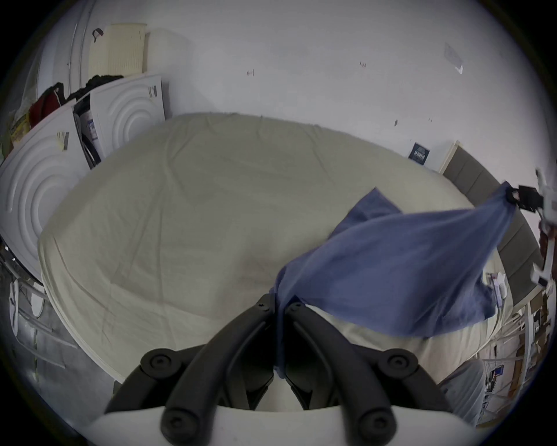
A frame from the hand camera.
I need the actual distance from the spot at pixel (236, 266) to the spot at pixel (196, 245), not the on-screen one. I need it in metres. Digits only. 0.075
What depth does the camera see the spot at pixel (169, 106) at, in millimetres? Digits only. 856
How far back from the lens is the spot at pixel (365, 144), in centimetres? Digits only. 76.0
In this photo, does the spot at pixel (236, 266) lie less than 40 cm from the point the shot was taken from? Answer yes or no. Yes.
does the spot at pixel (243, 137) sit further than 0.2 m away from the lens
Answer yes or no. Yes.
